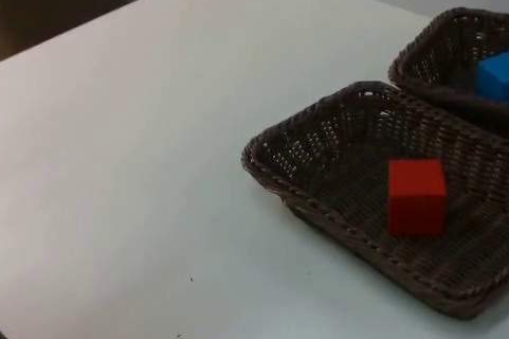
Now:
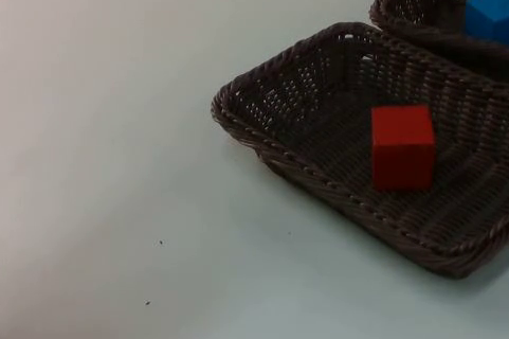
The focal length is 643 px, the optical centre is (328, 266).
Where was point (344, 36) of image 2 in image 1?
[364, 93]
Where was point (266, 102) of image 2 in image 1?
[291, 152]
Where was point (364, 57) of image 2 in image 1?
[382, 112]
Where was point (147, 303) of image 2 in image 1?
[177, 335]
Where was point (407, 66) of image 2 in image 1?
[422, 122]
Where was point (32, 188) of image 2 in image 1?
[73, 226]
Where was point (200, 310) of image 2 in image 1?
out of view
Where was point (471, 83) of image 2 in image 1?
[481, 139]
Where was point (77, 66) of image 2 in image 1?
[116, 114]
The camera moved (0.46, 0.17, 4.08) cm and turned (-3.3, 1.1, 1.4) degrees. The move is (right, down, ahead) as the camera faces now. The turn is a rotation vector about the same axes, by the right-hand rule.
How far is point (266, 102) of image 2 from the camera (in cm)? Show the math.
Same point in image 1: (291, 152)
Lens distortion: small
Corrected for the turn = (291, 152) rotated by (3.3, -1.1, -1.4) degrees = (275, 114)
Shift in y = 114 - 102 = 12 px
Pixels from centre = 114 - 266 = -152 px
Depth = (focal length * move down - pixels from centre * move ahead) / shift = (643 * 0.17 - (-152) * 4.08) / 12 = (109.31 - (-620.16)) / 12 = 729.47 / 12 = 60.8 cm
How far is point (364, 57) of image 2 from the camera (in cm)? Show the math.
Same point in image 1: (382, 112)
Lens distortion: small
Corrected for the turn = (382, 112) rotated by (3.3, -1.1, -1.4) degrees = (366, 71)
Shift in y = 71 - 57 = 14 px
Pixels from centre = 71 - 266 = -195 px
Depth = (focal length * move down - pixels from centre * move ahead) / shift = (643 * 0.17 - (-195) * 4.08) / 14 = (109.31 - (-795.6)) / 14 = 904.91 / 14 = 64.6 cm
